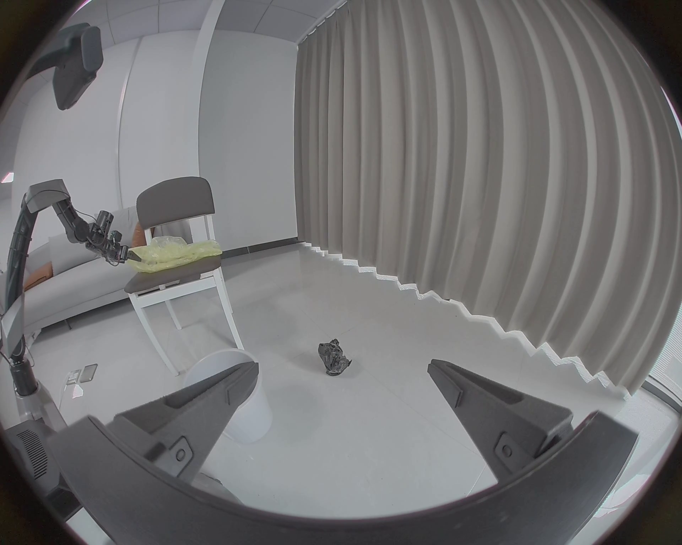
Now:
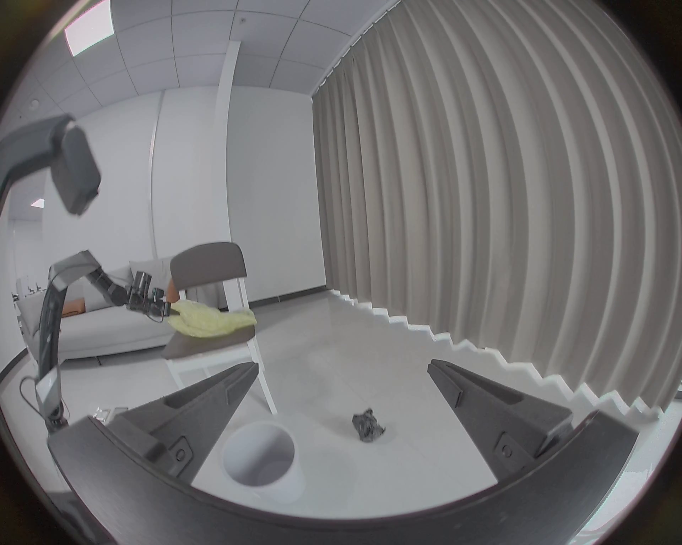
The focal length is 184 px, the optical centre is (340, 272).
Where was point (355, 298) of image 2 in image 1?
[326, 249]
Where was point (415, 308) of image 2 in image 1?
[384, 258]
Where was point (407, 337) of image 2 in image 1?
[375, 286]
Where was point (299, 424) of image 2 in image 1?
[266, 361]
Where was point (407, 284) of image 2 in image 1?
[378, 234]
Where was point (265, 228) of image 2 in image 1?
[236, 175]
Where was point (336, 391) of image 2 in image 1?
[303, 330]
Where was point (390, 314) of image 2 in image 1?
[360, 265]
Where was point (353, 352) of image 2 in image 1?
[322, 296]
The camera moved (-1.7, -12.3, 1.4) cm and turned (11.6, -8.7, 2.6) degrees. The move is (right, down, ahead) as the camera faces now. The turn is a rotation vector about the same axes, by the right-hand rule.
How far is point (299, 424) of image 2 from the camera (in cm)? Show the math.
Same point in image 1: (266, 361)
Lens distortion: too large to triangulate
Depth ≈ 65.0 cm
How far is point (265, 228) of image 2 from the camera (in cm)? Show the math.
Same point in image 1: (236, 175)
Lens distortion: too large to triangulate
Depth ≈ 210.4 cm
